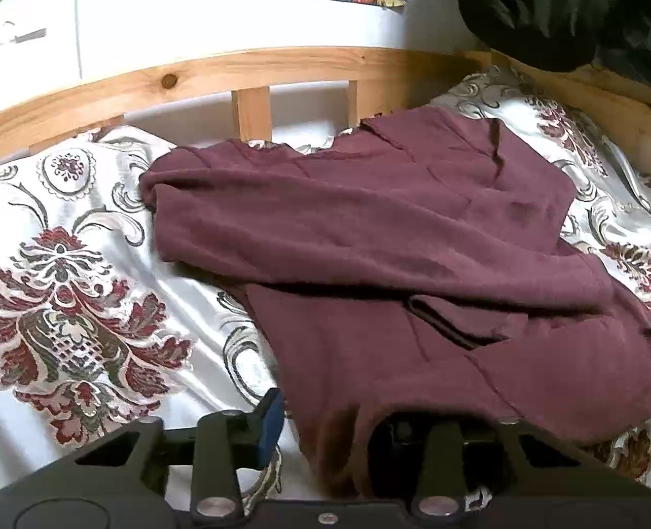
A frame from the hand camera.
sensor-to-surface at x=536, y=88 distance ... 52 cm
farther target (the surface at x=216, y=486, the surface at x=31, y=120) ... the surface at x=31, y=120
the surface at x=482, y=102–the surface at x=573, y=60 distance ... 17 cm
straight-line distance the surface at x=313, y=29 to the surface at x=536, y=88 ... 38 cm
